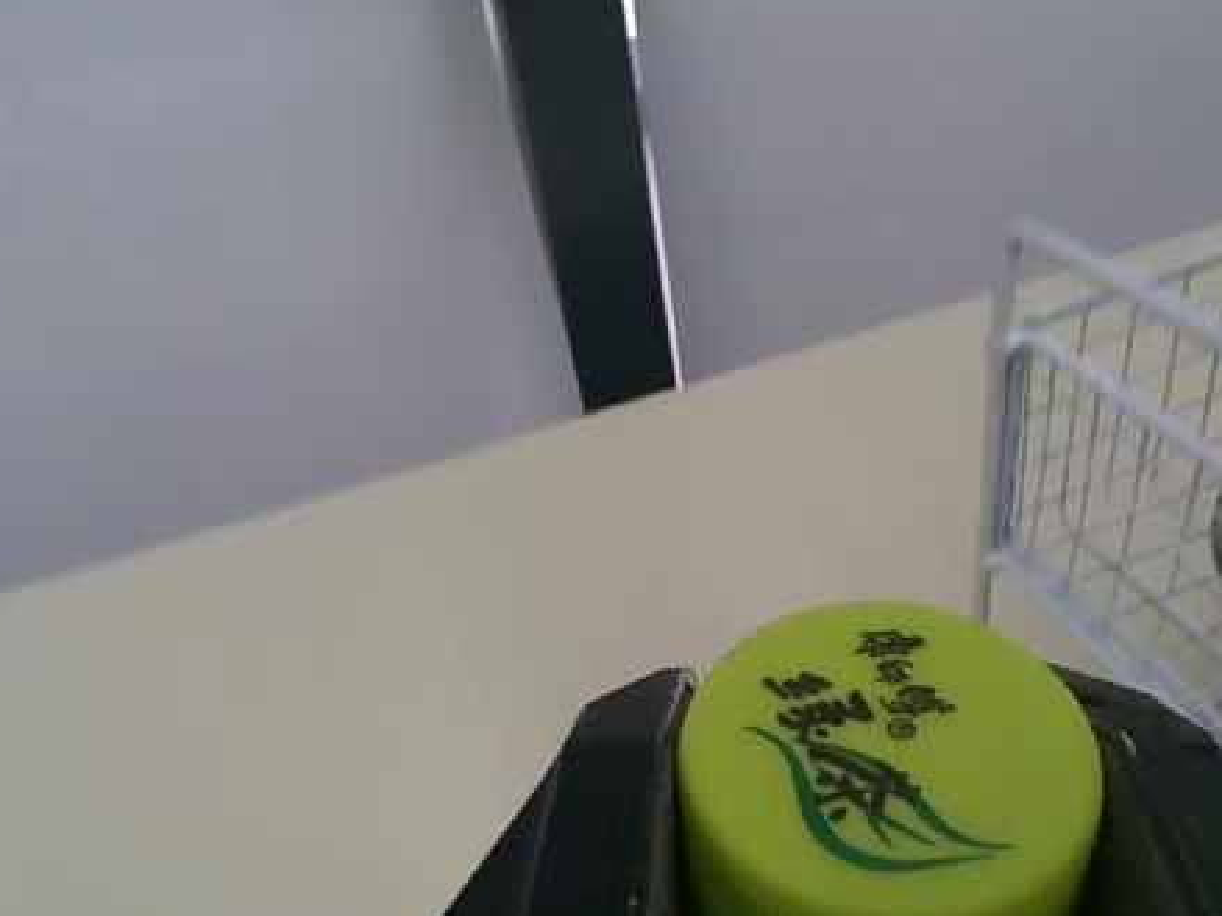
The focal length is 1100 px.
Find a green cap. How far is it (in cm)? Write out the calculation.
Pixel: (889, 772)
Edges: (686, 839), (1092, 839)
Span in the image = 1092 − 686 = 406 px
Real span ≈ 2.7 cm
Depth = focal length × real span ÷ span in the image = 1100 × 2.7 ÷ 406 = 7.3 cm
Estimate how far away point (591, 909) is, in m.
0.06
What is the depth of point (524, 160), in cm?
64.6
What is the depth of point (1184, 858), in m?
0.07
